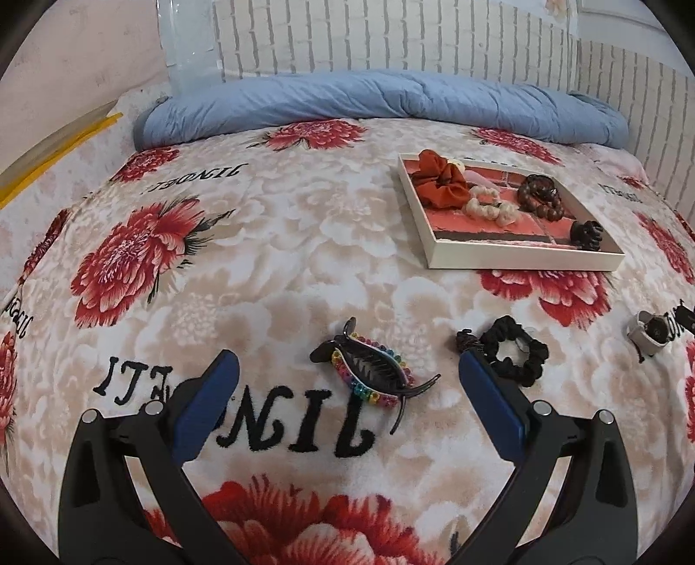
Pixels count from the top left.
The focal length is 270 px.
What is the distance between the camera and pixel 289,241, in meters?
It's 0.30 meters away.
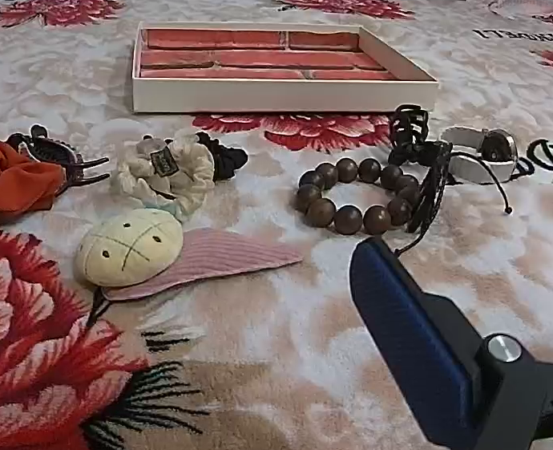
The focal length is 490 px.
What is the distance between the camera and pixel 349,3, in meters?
It's 0.96 meters away.
